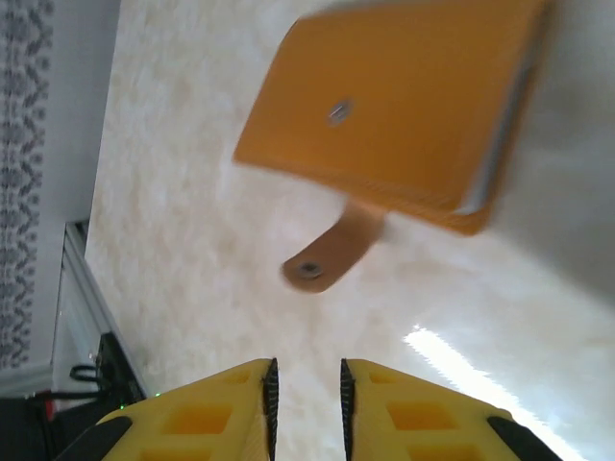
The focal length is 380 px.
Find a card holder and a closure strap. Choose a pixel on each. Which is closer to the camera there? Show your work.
Card holder: at (384, 105), depth: about 12.1 cm
Closure strap: at (336, 251), depth: about 15.6 cm
Compare the depths: 12.1 < 15.6
Answer: card holder
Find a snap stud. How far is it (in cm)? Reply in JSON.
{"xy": [336, 112], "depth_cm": 13.3}
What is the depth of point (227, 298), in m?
0.25
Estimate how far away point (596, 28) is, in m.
0.11
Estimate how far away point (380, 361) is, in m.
0.17
